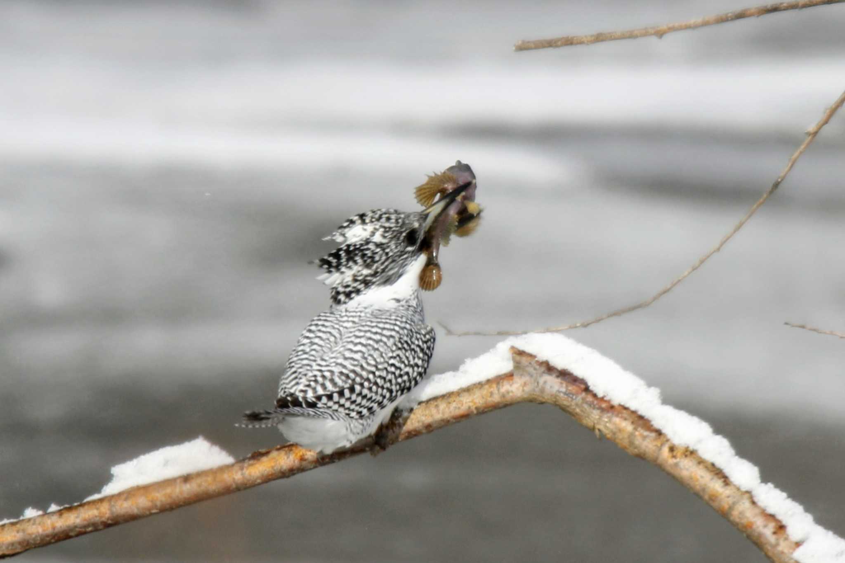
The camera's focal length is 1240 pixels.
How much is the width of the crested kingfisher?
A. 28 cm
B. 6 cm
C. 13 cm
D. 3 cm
C. 13 cm
